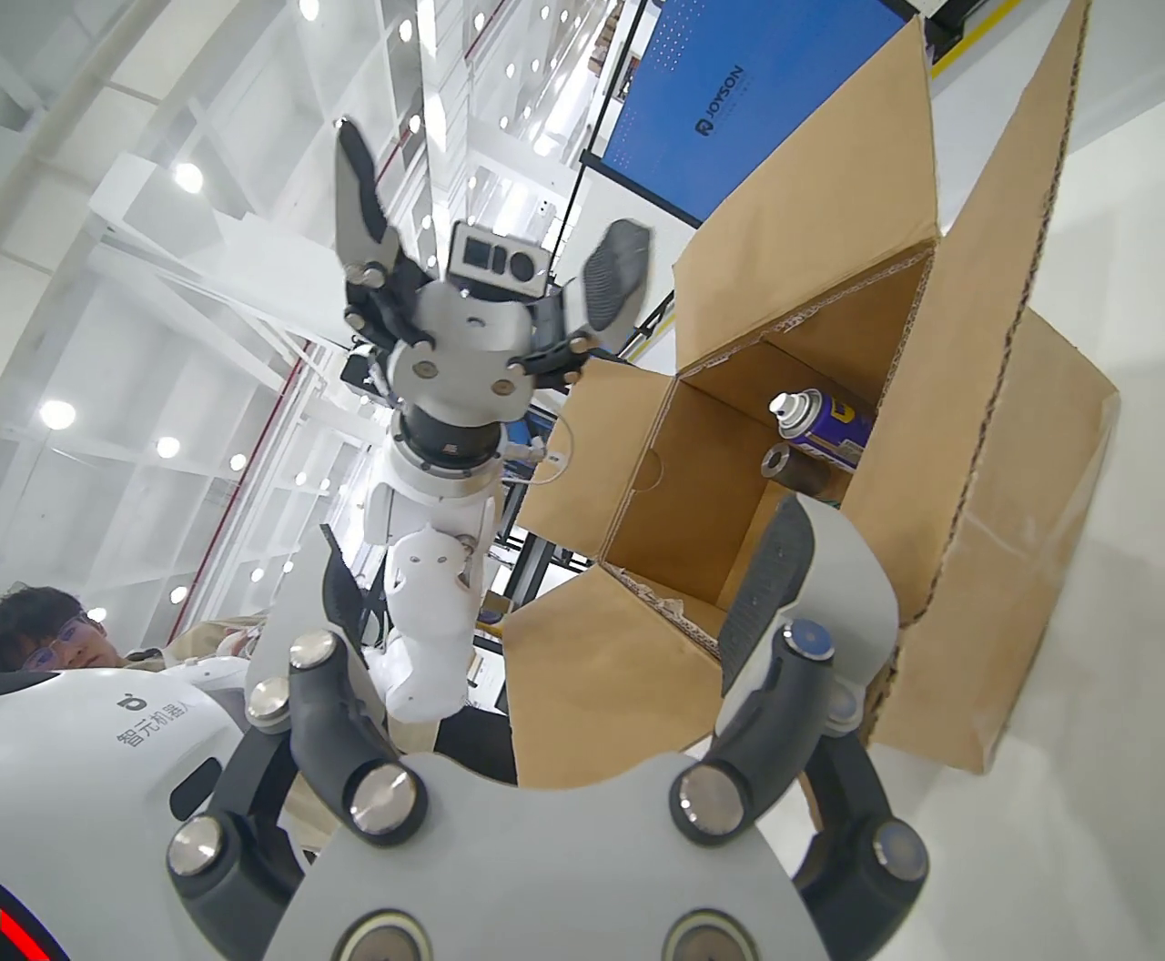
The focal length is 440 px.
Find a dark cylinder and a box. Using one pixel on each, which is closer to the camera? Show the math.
Dark cylinder: pixel (788, 470), depth ≈ 42.2 cm
Box: pixel (1002, 436), depth ≈ 21.4 cm
Compare the depths: 21.4 < 42.2
Closer to the camera: box
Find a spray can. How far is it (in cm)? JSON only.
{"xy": [811, 417], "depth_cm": 34.0}
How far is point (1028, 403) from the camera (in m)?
0.22
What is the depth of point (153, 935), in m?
0.23
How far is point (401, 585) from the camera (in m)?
0.33
